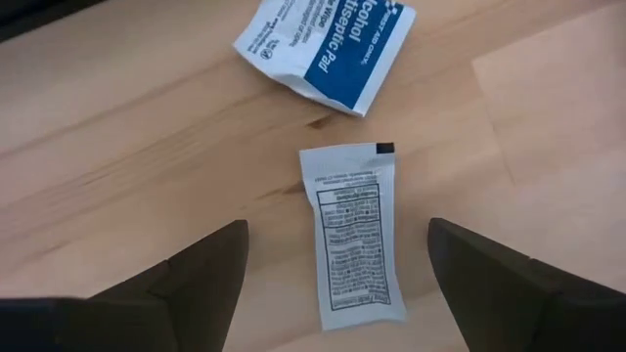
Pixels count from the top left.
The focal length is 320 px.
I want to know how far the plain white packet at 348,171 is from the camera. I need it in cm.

about 10.7 centimetres

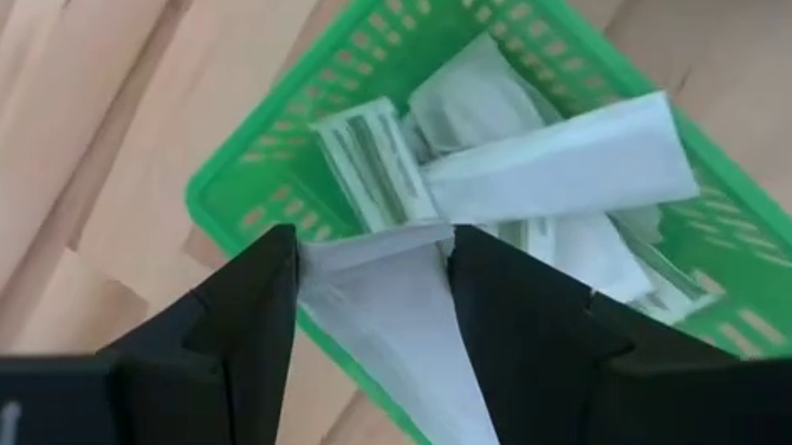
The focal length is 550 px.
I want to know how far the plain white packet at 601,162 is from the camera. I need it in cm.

about 14.3 centimetres

